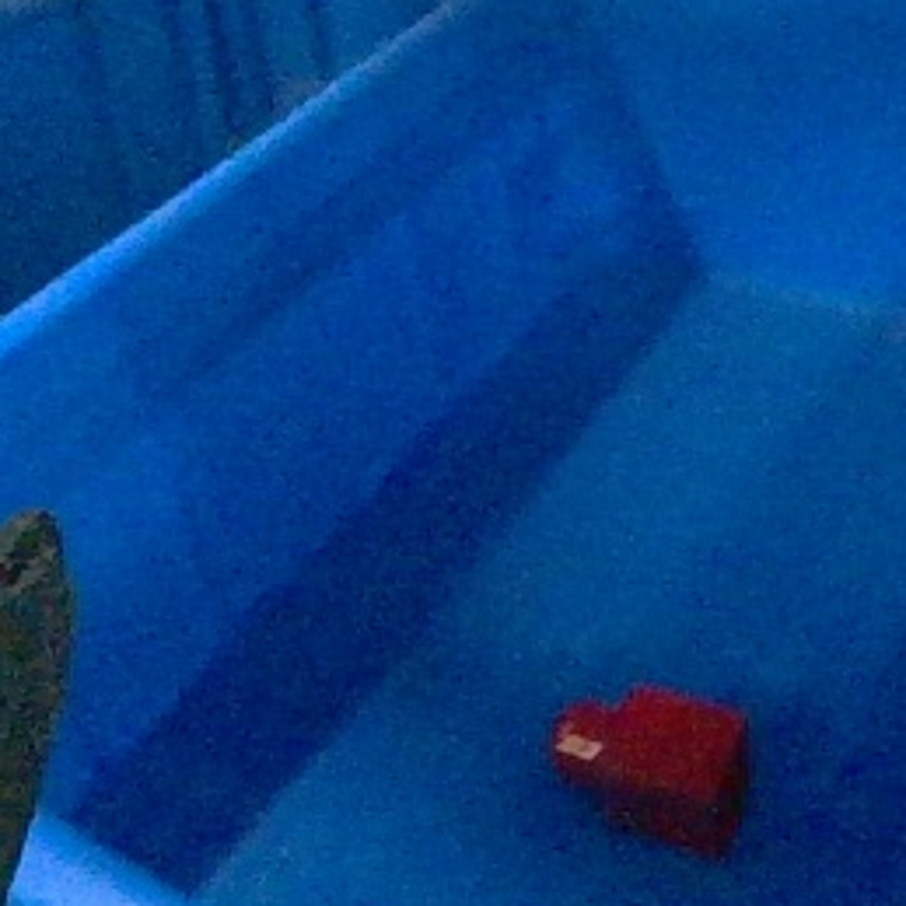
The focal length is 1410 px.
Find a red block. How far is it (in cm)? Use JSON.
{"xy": [662, 764], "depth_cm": 41.3}
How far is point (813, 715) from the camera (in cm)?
45.8
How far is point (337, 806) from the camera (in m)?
0.449
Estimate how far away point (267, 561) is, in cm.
51.0
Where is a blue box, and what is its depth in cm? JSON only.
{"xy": [253, 400], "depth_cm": 48.5}
